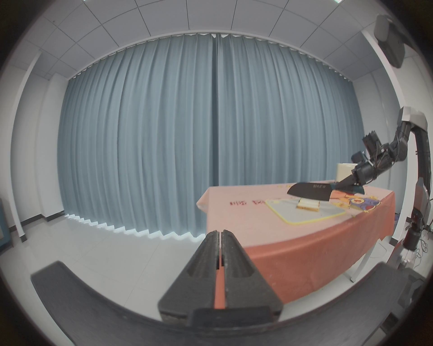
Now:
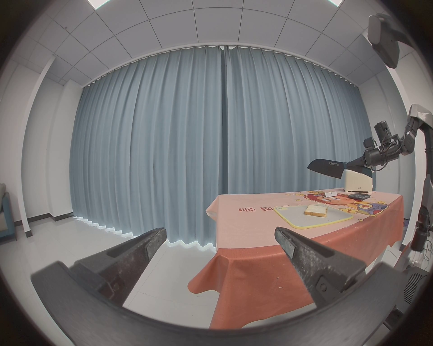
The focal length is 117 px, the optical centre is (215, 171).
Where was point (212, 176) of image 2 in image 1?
[202, 168]
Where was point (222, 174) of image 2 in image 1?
[212, 166]
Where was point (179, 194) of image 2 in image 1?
[169, 187]
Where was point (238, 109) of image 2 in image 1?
[229, 99]
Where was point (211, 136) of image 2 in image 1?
[201, 127]
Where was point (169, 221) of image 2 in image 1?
[160, 214]
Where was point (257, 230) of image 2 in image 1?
[249, 226]
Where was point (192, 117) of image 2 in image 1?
[181, 106]
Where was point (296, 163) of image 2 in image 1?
[287, 154]
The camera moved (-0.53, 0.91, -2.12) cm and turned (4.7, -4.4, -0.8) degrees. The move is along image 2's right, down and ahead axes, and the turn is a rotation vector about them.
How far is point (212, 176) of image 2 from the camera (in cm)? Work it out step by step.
In image 1: (202, 168)
Lens distortion: small
Corrected for the turn = (202, 168) rotated by (-4.7, 4.4, 0.8) degrees = (211, 177)
Shift in x = 211 - 212 = -1 px, too small to triangulate
Depth by eye ~ 125.1 cm
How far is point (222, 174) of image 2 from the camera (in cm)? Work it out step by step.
In image 1: (212, 166)
Lens distortion: small
Corrected for the turn = (212, 166) rotated by (-4.7, 4.4, 0.8) degrees = (221, 176)
Shift in y = 176 - 174 = 2 px, too small to triangulate
Depth by eye ~ 126.5 cm
